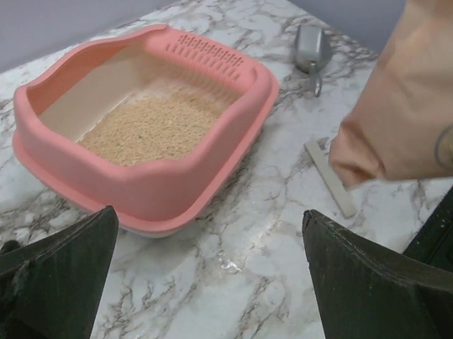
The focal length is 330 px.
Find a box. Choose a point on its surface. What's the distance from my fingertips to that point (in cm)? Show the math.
Where the fingertips would meet: pixel (208, 218), depth ≈ 14.9 cm
Box: pixel (204, 169), depth ≈ 38.6 cm
Forward = object depth - fingertip depth = 38.6 - 14.9 = 23.7 cm
Right of the fingertips ≈ -1.4 cm
Down from the fingertips ≈ -2.8 cm
Total distance = sqrt(forward^2 + right^2 + down^2) = sqrt(23.7^2 + (-1.4)^2 + (-2.8)^2) = 23.9 cm
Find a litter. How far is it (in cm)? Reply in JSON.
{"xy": [149, 126], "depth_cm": 54.9}
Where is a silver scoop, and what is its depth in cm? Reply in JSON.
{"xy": [312, 49], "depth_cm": 69.3}
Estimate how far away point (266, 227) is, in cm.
48.6
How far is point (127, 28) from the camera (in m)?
0.721
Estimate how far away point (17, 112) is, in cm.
36.7
